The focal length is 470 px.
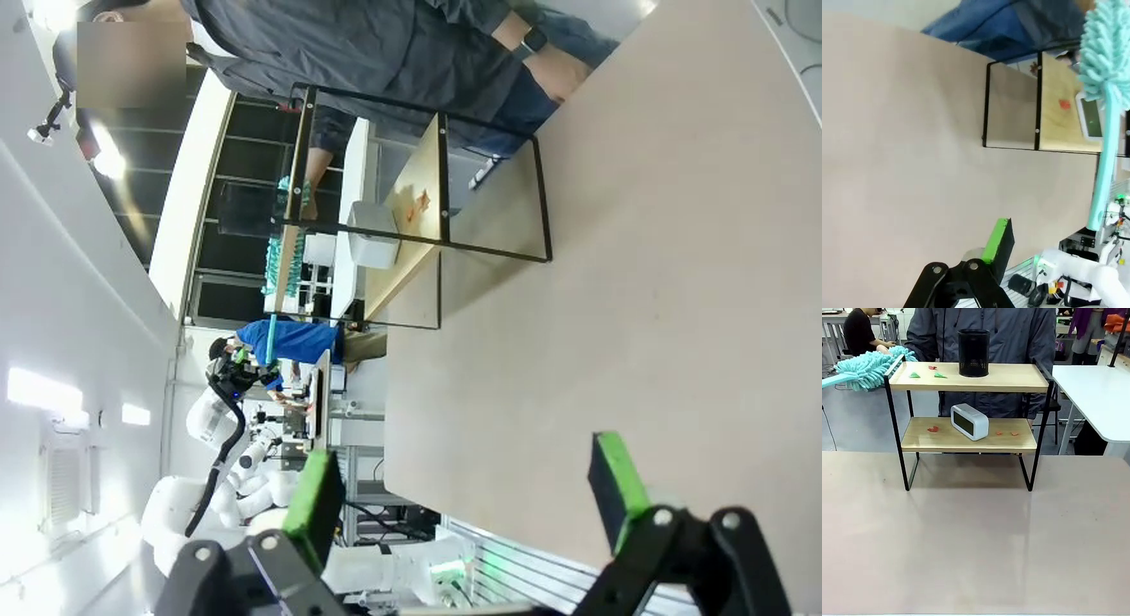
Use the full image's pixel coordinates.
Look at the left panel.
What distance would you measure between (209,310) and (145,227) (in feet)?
4.079

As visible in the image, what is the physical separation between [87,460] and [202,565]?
3.515 meters

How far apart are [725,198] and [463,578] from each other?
2.943 ft

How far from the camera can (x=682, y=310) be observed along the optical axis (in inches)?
15.08

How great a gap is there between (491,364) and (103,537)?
3.616m

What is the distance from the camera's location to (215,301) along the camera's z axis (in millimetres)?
5049

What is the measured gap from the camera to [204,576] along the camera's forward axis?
7.8 cm

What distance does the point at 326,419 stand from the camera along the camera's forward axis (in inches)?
92.11

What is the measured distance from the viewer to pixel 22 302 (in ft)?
5.881

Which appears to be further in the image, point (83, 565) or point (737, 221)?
point (83, 565)

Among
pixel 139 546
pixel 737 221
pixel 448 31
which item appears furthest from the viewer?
pixel 139 546

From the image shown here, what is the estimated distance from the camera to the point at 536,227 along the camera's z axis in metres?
0.646

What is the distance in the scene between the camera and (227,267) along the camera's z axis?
5108 mm

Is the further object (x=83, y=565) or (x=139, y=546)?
(x=139, y=546)

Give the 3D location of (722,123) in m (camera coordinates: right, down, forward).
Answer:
(0.293, -0.184, 0.332)

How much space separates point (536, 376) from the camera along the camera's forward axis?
0.618 meters

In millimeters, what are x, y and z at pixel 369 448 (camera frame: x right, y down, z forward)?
(-179, 666, 2412)
